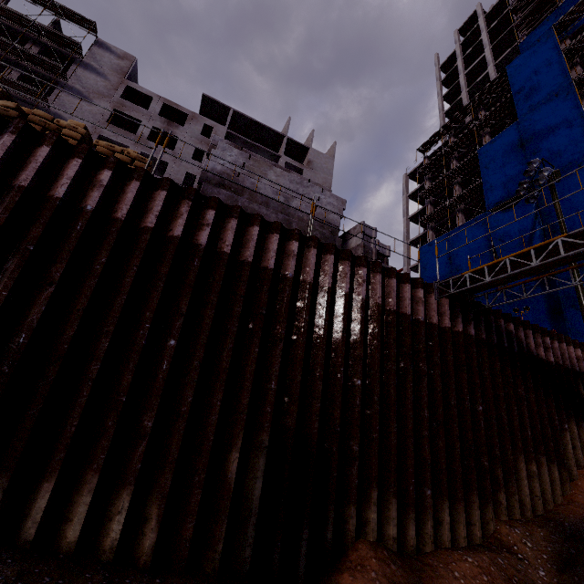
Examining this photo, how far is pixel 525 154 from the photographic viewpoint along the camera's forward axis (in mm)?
25719

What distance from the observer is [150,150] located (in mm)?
32094

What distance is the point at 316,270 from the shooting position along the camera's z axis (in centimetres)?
703

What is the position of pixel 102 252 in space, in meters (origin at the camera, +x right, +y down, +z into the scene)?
(-3.30, -0.69, 5.09)

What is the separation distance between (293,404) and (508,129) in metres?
35.3

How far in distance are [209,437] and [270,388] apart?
1346 mm

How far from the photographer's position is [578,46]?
25.0 m

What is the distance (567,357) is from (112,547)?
14.0 metres

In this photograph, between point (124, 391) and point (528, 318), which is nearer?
point (124, 391)

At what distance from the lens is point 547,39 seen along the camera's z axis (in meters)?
27.0

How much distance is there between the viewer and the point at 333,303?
23.0 ft

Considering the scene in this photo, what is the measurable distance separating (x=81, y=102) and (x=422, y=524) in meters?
42.5

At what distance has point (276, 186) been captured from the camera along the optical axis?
8086mm

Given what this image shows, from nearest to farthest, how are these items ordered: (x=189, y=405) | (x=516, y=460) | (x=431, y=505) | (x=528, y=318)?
(x=189, y=405)
(x=431, y=505)
(x=516, y=460)
(x=528, y=318)

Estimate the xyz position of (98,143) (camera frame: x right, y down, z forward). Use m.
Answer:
(-4.51, -3.45, 6.79)

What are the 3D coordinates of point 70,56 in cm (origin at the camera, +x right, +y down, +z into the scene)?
(-2243, -2391, 2959)

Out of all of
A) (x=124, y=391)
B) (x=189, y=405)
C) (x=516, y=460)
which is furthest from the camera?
(x=516, y=460)

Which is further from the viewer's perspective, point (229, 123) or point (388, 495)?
point (229, 123)

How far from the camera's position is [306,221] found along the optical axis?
8.18 m

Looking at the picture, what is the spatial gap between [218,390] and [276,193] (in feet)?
17.4

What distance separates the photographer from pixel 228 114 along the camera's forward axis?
131 feet

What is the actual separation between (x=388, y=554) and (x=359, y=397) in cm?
269
